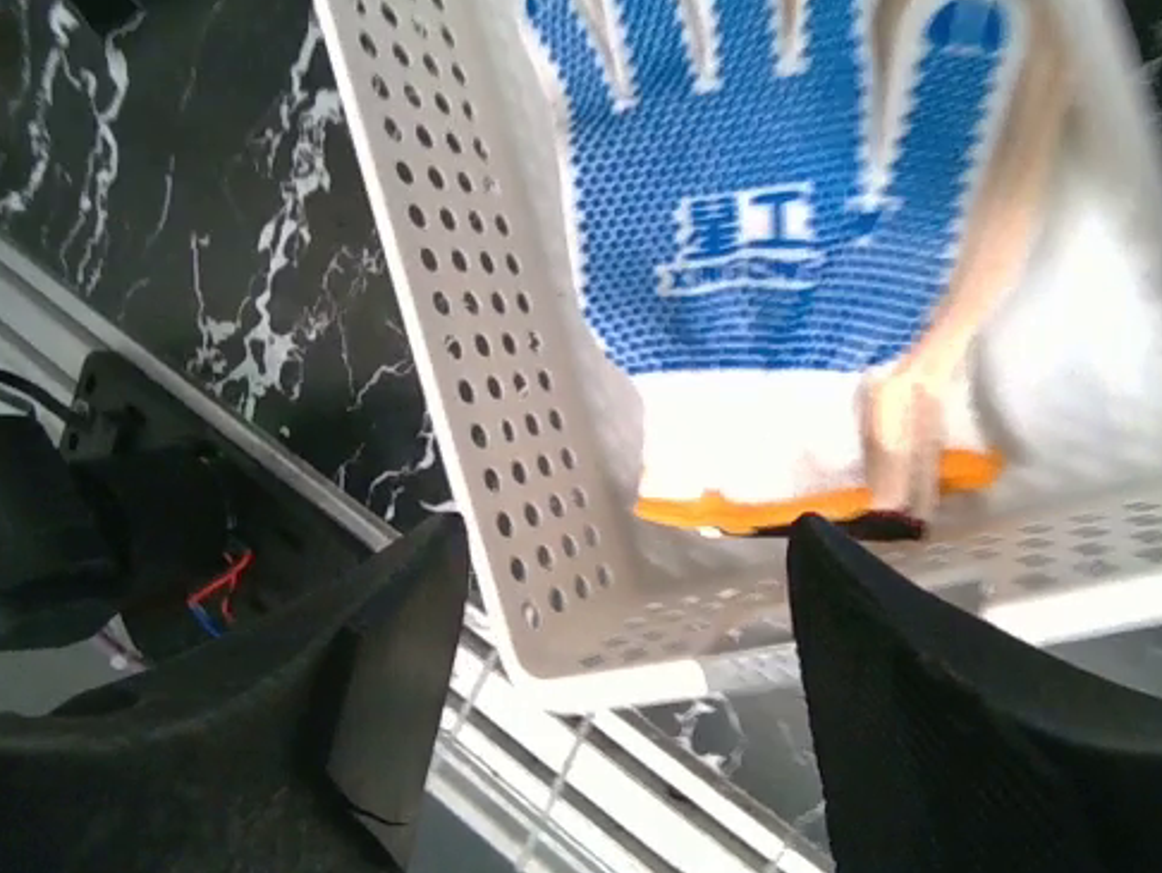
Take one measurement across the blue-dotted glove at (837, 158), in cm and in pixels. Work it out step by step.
Real size ≈ 13.2 cm
Edges: (569, 211), (996, 128)
Apparent size = √((996 − 569)² + (211 − 128)²) = 435 px
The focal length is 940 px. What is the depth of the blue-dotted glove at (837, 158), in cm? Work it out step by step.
Depth = focal length × real size / apparent size = 940 × 13.2 / 435 = 28.5 cm
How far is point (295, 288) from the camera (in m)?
0.421
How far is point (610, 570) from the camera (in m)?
0.345
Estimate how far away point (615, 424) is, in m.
0.357
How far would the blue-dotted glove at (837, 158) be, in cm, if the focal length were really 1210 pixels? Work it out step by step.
Depth = focal length × real size / apparent size = 1210 × 13.2 / 435 = 36.7 cm
